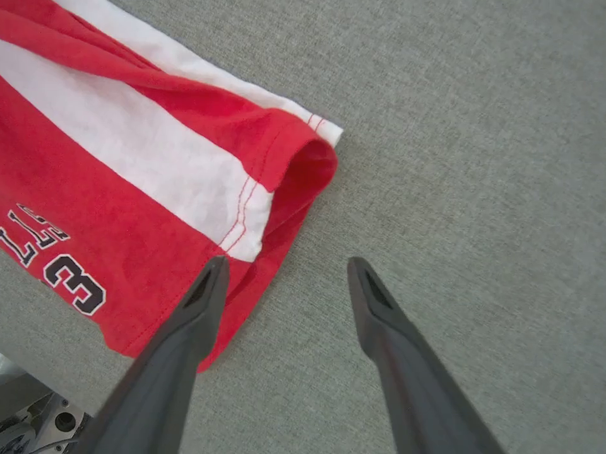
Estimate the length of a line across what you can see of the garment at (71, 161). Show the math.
Physical size: about 13.5 cm
Endpoints: (18, 261), (145, 24)
Apparent size = sqrt((145 - 18)^2 + (261 - 24)^2) = 269 px
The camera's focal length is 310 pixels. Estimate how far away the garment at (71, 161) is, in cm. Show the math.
Depth = focal length * physical size / apparent size = 310 * 13.5 / 269 = 15.6 cm
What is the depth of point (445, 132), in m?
0.159
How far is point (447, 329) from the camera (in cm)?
16.1
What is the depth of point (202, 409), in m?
0.172
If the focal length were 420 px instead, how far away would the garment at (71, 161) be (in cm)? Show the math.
Depth = focal length * physical size / apparent size = 420 * 13.5 / 269 = 21.1 cm
